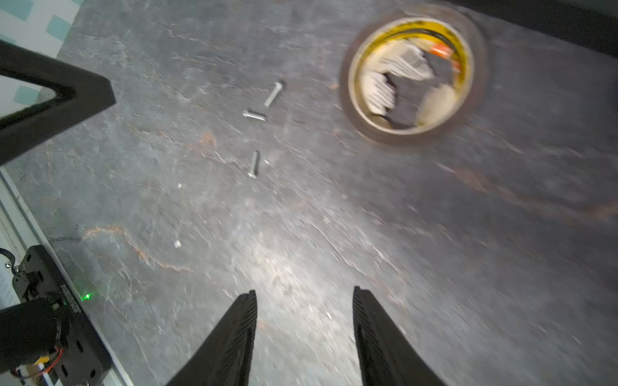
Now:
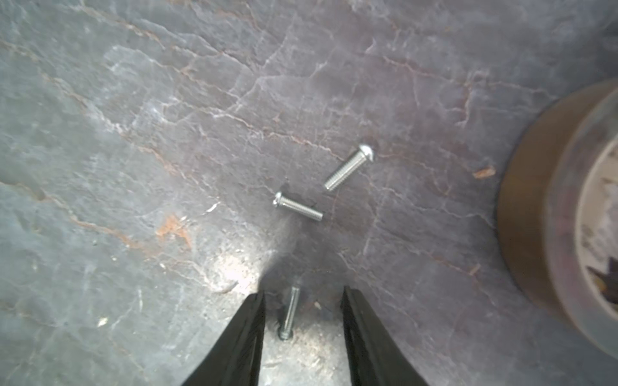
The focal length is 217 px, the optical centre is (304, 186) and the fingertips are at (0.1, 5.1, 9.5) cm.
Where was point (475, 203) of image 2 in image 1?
[332, 100]
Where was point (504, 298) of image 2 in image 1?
[351, 143]
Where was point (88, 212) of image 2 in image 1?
[176, 137]
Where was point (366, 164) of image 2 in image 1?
[282, 92]
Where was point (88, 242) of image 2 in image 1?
[175, 150]
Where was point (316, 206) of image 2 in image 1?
[263, 115]
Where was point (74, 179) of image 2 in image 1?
[171, 125]
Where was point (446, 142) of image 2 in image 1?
[316, 76]
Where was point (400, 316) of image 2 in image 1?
[304, 160]
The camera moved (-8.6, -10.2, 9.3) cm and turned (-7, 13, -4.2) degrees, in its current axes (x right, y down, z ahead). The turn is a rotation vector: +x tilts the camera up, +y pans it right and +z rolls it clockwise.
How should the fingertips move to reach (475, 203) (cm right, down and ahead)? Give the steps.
Match in image 1: (332, 100)
Lens distortion: small
Corrected for the turn = (332, 100) rotated by (7, -13, 4.2) degrees = (290, 69)
Disparity in x = 290 - 475 = -185 px
Pixels from centre = 290 - 304 = -14 px
Depth = (focal length * move right - pixels from centre * move ahead) / disparity = (217 * (-8.6) - (-14) * 9.3) / (-185) = (-1866.2 - (-130.2)) / (-185) = -1736 / (-185) = 9.4 cm
Right of the camera = (x - centre x) * depth / focal length = (475 - 304) * 9.4 / 217 = 7.4 cm
Down from the camera = (y - centre y) * depth / focal length = (203 - 186) * 9.4 / 217 = 0.7 cm
Offset = (right, down, depth) - fingertips = (7.4, 0.7, 9.4) - (0.1, 5.1, 9.5) = (7.3, -4.4, -0.1) cm
Would closing now pinch that exact spot? no
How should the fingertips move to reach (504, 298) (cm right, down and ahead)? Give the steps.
Match in image 1: (351, 143)
Lens distortion: small
Corrected for the turn = (351, 143) rotated by (7, -13, 4.2) degrees = (306, 118)
Disparity in x = 306 - 504 = -198 px
Pixels from centre = 306 - 304 = 2 px
Depth = (focal length * move right - pixels from centre * move ahead) / disparity = (217 * (-8.6) - 2 * 9.3) / (-198) = (-1866.2 - 18.6) / (-198) = -1884.8 / (-198) = 9.5 cm
Right of the camera ≈ 8.8 cm
Down from the camera ≈ 4.6 cm
Offset = (right, down, depth) - fingertips = (8.8, 4.6, 9.5) - (0.1, 5.1, 9.5) = (8.7, -0.5, 0.0) cm
Would closing now pinch that exact spot? no
